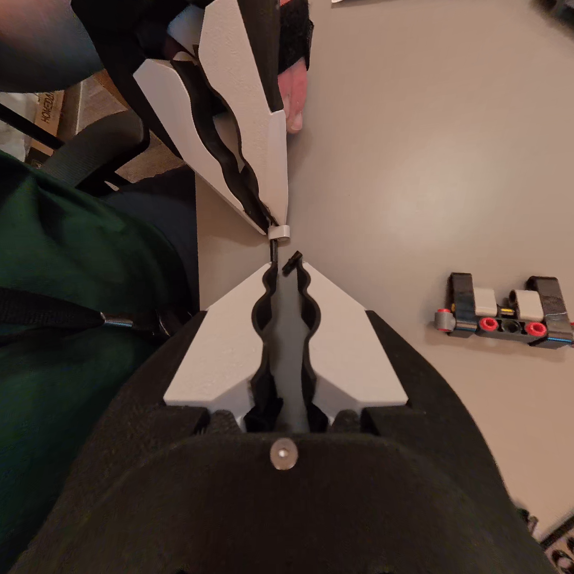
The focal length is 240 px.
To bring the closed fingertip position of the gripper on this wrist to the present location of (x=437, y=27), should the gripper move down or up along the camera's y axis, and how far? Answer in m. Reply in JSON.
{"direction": "up", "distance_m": 0.151}

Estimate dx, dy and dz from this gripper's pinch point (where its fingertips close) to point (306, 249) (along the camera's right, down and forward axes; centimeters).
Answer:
(1.2, -0.9, 0.5)

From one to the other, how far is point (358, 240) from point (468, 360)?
0.276ft

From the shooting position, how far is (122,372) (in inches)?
5.55

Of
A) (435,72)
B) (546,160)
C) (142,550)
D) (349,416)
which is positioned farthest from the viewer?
(435,72)

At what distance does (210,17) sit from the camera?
0.098 m

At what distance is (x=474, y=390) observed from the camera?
4.57 inches

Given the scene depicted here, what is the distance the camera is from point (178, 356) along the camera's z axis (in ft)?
0.245

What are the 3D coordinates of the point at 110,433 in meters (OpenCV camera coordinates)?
(-0.041, 0.034, 0.056)

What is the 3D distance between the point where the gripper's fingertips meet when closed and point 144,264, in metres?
0.112

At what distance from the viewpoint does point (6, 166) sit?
0.446 feet

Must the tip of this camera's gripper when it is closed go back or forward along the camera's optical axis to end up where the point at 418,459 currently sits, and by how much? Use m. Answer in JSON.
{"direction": "back", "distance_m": 0.104}

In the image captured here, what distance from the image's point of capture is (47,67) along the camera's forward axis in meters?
0.203

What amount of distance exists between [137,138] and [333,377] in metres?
0.421

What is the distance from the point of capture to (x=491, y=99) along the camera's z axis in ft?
0.447

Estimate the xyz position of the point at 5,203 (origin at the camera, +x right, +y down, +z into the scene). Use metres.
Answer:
(-0.149, -0.044, 0.128)

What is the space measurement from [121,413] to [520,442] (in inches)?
6.20

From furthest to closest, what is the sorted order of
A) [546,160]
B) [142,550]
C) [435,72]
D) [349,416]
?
[435,72]
[546,160]
[349,416]
[142,550]

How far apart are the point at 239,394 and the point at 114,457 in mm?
29

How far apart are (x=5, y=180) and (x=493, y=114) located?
0.902ft

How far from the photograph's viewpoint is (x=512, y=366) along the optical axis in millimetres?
113

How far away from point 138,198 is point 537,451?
0.396 metres

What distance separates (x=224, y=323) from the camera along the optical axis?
0.087 meters

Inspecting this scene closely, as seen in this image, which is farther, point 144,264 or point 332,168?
point 144,264

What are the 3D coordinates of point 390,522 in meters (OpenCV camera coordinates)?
(0.018, 0.040, 0.041)

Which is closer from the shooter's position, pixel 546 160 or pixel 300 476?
pixel 300 476

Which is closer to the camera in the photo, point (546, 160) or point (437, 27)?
point (546, 160)
